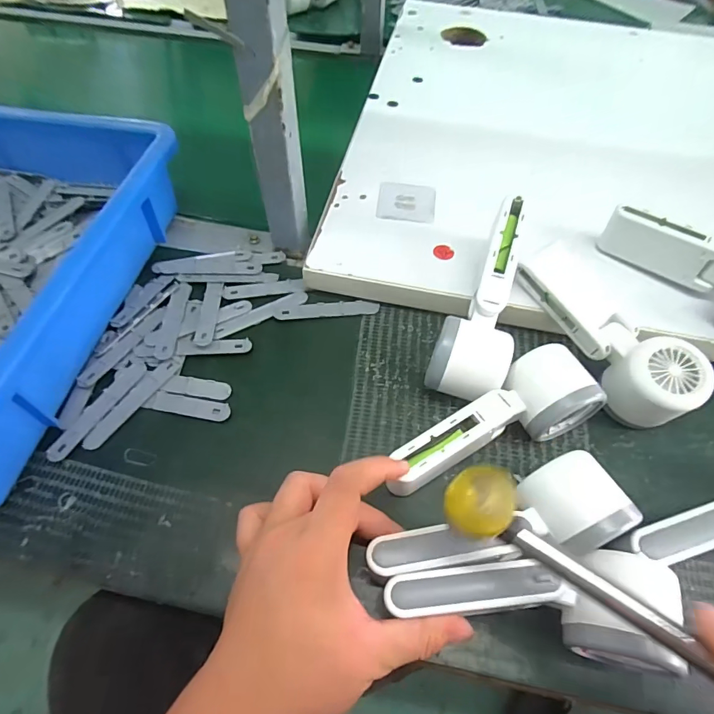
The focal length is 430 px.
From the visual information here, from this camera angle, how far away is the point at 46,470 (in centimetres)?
31.1

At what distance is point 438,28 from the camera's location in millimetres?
664

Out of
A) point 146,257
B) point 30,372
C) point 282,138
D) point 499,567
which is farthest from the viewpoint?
point 146,257

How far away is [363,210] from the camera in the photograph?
0.44m

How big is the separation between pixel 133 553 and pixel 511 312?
0.35 m

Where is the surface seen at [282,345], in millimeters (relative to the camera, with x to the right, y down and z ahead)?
(-66, -7, 380)

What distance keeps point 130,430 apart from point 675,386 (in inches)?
15.93

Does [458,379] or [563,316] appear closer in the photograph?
[458,379]

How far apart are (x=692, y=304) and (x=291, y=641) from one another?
1.341 feet

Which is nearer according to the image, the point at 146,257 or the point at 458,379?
the point at 458,379

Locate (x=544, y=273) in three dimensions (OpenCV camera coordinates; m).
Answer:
(0.190, -0.081, 0.447)

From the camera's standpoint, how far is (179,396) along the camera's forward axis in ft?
1.13

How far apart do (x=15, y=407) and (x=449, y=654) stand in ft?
1.05

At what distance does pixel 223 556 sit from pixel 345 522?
0.11m

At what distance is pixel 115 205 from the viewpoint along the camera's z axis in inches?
14.17

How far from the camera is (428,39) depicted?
2.114ft

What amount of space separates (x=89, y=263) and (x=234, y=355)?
4.93 inches

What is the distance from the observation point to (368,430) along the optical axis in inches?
13.34

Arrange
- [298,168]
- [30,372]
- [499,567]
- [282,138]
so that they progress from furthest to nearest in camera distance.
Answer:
1. [298,168]
2. [282,138]
3. [30,372]
4. [499,567]

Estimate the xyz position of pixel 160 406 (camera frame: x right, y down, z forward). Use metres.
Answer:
(-0.158, 0.041, 0.341)

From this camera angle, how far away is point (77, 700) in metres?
0.30

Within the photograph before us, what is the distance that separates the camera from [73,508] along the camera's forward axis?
29.7cm

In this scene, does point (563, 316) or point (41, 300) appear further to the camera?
point (563, 316)
